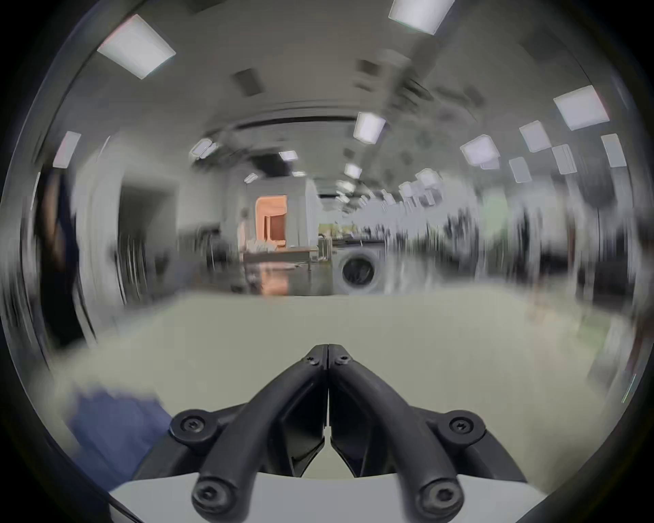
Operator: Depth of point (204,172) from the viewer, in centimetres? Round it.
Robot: 512 centimetres
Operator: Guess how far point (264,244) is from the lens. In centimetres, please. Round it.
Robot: 215 centimetres
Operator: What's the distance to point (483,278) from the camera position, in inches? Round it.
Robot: 123 inches
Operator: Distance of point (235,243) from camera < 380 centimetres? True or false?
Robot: false
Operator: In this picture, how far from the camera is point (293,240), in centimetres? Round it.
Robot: 695 centimetres
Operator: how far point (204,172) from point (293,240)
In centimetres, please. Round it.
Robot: 404 centimetres
